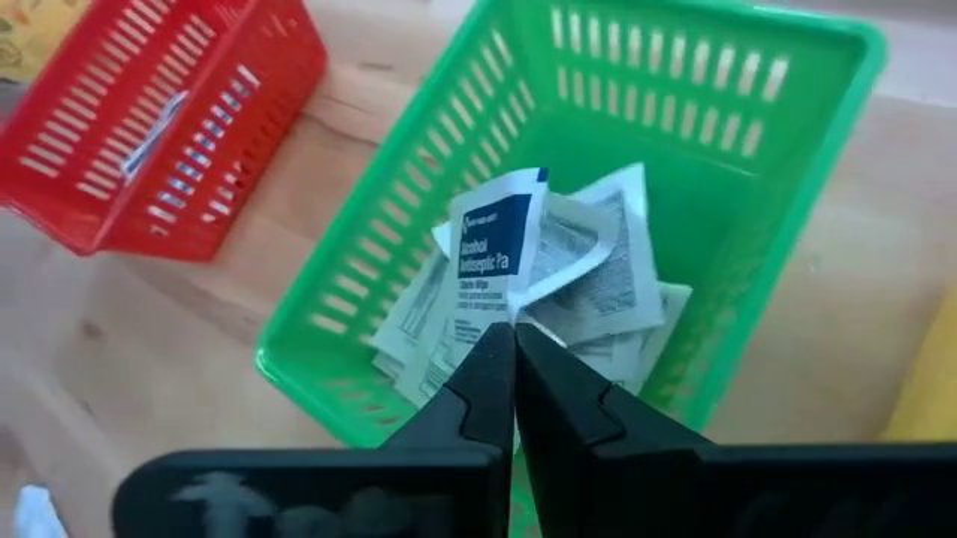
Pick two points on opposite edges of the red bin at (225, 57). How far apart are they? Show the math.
Real size ≈ 11.5 cm
Edges: (59, 49), (261, 171)
Apparent size = √((261 - 59)² + (171 - 49)²) = 236 px
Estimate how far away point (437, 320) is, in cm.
16.0
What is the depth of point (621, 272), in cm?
13.6
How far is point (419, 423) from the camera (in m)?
0.06
